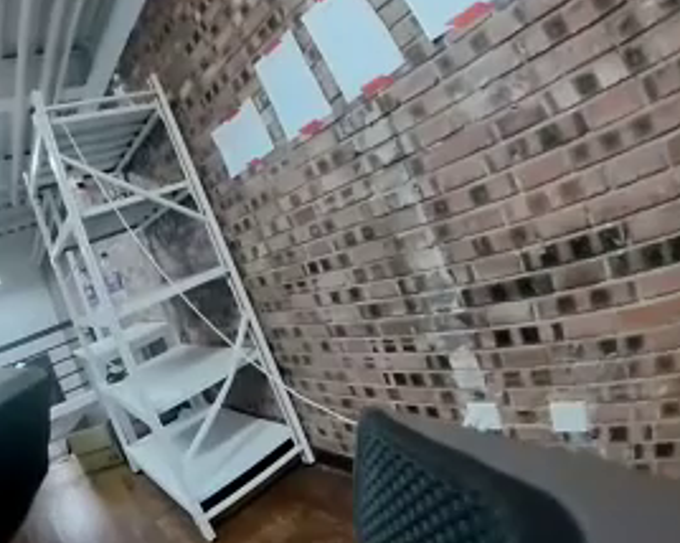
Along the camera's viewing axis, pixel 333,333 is 1.45 m out.
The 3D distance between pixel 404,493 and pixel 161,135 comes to 2.00 m.
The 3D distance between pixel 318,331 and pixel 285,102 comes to 0.84 m.
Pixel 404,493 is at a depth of 0.09 m.
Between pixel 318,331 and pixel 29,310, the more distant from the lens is pixel 29,310.
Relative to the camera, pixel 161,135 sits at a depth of 1.72 m.
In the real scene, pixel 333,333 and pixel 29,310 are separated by 4.76 m, point to point.
